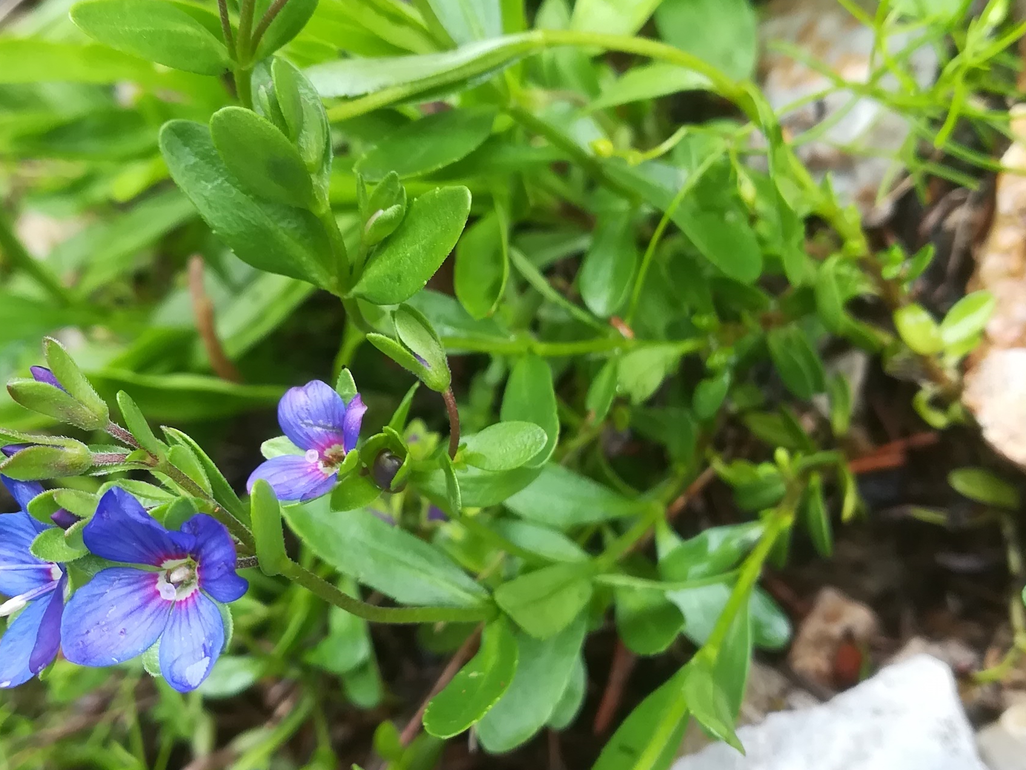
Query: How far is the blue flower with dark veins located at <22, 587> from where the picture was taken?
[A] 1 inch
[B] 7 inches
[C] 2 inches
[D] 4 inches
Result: D
